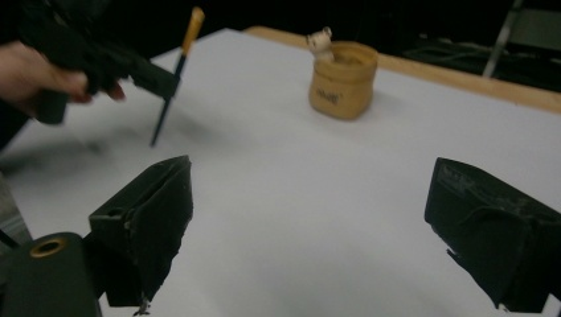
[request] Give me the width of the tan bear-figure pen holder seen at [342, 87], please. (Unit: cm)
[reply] 7.2 cm.
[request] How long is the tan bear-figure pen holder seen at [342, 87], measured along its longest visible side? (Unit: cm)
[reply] 10.2 cm.
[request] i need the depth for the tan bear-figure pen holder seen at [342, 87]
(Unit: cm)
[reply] 34.7 cm.
